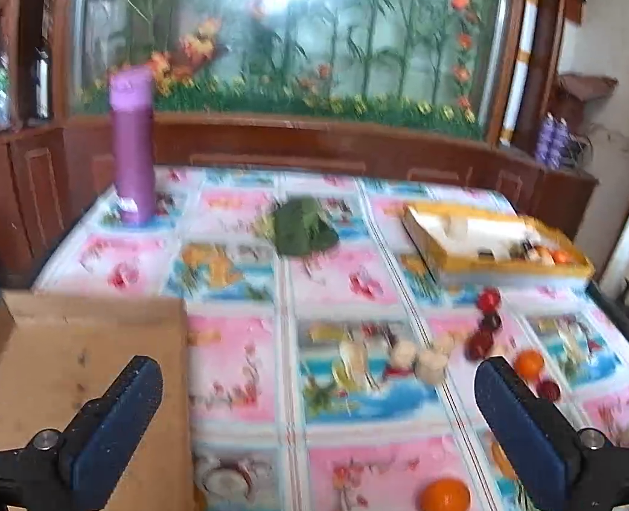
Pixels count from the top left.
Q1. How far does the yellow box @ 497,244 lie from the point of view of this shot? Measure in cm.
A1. 58.9 cm or so.

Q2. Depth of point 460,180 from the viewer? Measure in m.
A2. Approximately 1.506 m.

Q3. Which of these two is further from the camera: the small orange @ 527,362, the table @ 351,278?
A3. It's the table.

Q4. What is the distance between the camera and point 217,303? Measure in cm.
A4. It's 38.8 cm away.

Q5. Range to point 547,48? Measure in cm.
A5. I'd estimate 126.2 cm.

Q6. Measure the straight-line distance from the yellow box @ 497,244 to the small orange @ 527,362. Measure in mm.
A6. The distance is about 310 mm.

